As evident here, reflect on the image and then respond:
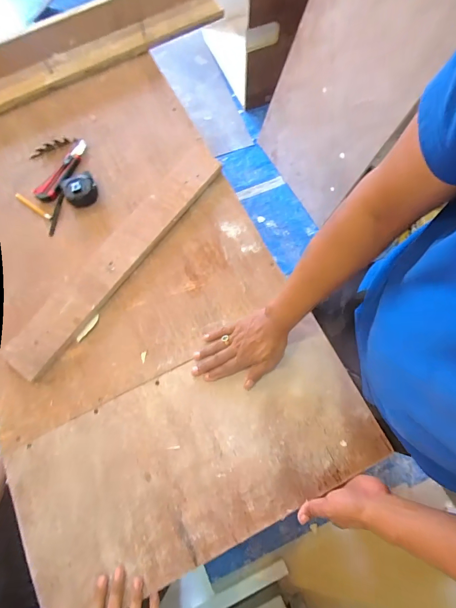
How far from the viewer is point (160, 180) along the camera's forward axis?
2.322ft

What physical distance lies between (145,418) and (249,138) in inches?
68.00

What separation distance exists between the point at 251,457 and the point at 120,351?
0.305 metres

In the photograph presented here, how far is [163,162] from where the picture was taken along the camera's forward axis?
2.402 feet

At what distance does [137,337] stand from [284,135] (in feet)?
4.563

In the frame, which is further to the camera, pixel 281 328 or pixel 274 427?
pixel 274 427

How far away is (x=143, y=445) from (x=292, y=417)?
262 millimetres

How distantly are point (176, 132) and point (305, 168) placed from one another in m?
0.857

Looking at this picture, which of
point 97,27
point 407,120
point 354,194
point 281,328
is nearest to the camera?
point 354,194

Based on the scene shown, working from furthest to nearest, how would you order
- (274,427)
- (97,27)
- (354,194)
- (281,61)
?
(281,61), (97,27), (274,427), (354,194)

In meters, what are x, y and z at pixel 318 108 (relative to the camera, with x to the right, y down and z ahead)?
(0.365, -0.786, 1.293)

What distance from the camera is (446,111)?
227 mm

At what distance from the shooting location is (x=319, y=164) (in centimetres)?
140.1

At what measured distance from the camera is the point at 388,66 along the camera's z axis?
3.357ft

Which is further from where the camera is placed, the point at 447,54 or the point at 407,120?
the point at 407,120

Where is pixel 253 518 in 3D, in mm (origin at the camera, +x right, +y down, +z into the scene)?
(41, 349, 523)

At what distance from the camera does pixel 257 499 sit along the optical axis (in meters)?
0.533

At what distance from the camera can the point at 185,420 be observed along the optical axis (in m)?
0.570

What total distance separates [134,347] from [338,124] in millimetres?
1191

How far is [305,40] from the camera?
4.238 ft

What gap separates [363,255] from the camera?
394 mm

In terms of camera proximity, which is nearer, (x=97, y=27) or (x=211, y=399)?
(x=211, y=399)

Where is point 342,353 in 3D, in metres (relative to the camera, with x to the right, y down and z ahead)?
(0.209, 0.091, 0.590)
